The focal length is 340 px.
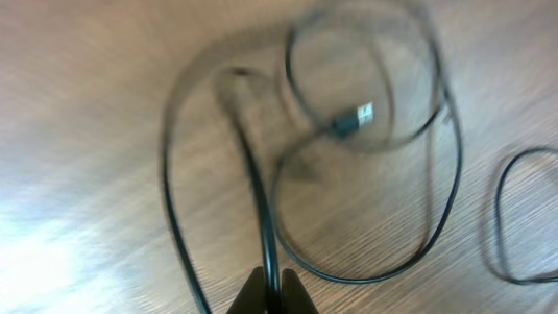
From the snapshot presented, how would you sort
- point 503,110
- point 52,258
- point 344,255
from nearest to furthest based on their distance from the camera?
point 52,258
point 344,255
point 503,110

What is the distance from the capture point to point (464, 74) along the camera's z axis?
24.5 centimetres

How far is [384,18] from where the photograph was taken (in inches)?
9.23

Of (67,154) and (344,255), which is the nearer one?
(67,154)

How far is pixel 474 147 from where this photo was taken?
0.796ft

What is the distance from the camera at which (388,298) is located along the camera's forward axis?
22.3 cm

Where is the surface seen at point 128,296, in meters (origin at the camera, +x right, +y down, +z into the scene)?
(-0.086, 0.080, 0.191)

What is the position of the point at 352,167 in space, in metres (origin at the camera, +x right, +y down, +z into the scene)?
(0.048, 0.007, 0.223)

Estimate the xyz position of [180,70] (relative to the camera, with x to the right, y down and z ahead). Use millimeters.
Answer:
(-59, -52, 205)

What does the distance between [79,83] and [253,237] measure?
5.33 inches

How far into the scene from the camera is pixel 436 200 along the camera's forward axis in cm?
23.4

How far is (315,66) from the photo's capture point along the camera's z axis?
0.222m

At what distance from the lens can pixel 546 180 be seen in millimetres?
254

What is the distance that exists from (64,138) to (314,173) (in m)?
0.148

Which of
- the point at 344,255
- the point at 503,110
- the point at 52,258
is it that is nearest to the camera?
the point at 52,258

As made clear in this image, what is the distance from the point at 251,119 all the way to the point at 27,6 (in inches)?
5.54

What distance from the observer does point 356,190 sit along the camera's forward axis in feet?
0.731

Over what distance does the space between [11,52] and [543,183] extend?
0.363 meters

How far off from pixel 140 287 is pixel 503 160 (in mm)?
261

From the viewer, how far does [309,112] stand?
0.219 meters

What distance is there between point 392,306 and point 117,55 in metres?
0.235

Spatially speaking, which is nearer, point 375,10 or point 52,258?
point 52,258

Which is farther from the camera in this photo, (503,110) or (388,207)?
(503,110)
